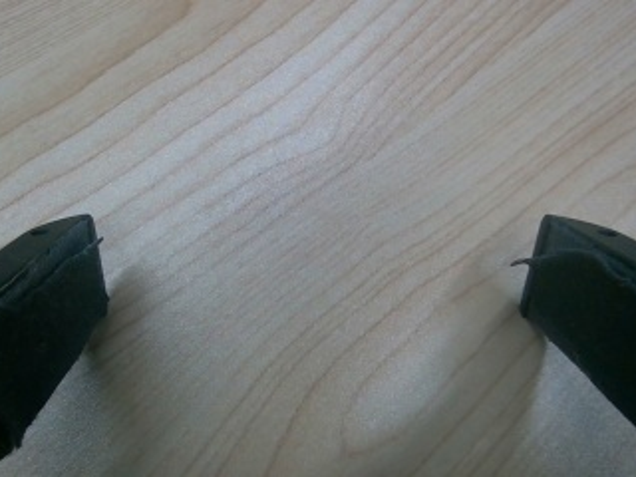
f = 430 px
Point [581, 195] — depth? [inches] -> 4.5 inches.
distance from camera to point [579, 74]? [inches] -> 5.1 inches.
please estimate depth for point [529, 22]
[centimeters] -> 13.7 centimeters.
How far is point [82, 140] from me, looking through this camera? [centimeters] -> 10.7 centimeters.
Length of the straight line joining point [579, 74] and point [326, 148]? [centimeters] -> 7.8 centimeters.
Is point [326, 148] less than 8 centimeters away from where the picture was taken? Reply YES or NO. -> NO.
